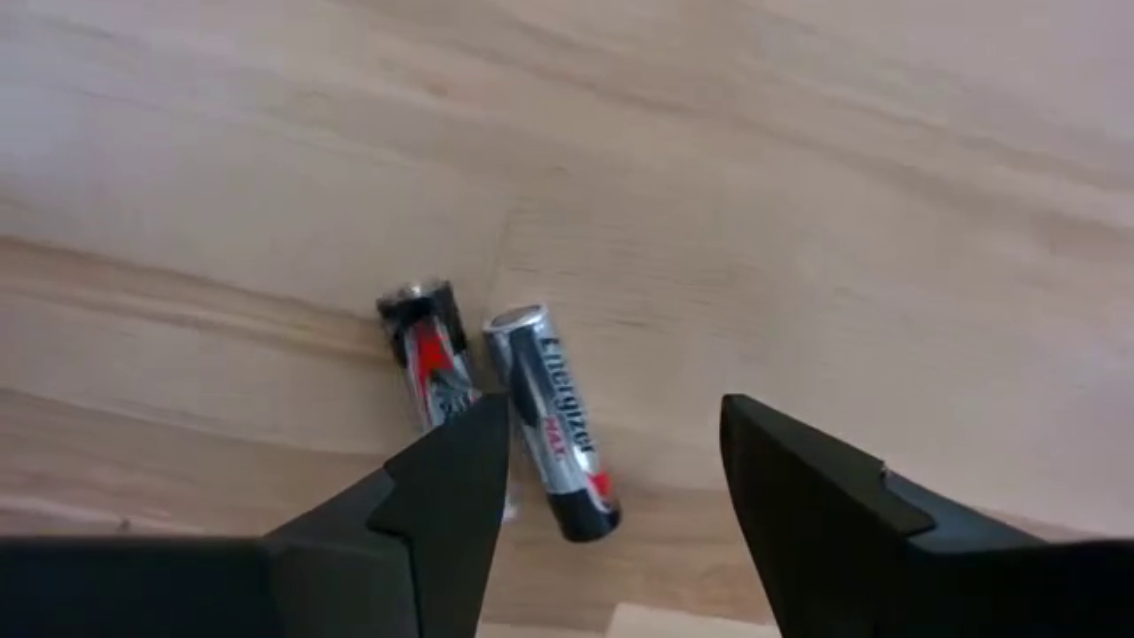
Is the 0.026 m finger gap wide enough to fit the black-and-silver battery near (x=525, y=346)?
Yes.

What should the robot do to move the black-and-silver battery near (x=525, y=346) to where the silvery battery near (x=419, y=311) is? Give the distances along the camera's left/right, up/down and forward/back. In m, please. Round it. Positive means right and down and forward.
-0.02, -0.01, 0.00

